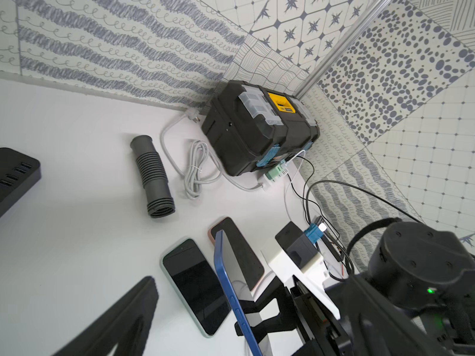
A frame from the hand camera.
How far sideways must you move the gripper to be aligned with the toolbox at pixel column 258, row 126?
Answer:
1.7 cm to the right, roughly.
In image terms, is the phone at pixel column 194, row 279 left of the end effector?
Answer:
Yes.
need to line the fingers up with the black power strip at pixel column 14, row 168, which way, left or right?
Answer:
Left!
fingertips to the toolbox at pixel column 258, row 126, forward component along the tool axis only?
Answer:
Roughly 41.9 cm ahead of the tips.
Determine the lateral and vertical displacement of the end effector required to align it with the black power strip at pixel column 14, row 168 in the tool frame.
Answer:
Move 32.3 cm to the left and 2.9 cm down.
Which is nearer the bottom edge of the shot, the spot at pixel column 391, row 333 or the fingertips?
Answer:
The spot at pixel column 391, row 333 is nearer the bottom of the shot than the fingertips.
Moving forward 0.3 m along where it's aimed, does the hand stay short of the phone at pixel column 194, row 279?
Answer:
No.
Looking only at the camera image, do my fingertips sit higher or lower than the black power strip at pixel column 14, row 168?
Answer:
In the camera image, the fingertips appear lower than the black power strip at pixel column 14, row 168.
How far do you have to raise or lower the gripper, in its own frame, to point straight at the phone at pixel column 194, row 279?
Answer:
In the tool frame, the vertical correction needed to align with the phone at pixel column 194, row 279 is 23.2 cm down.
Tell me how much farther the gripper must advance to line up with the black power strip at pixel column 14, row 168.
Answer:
About 18.3 cm.
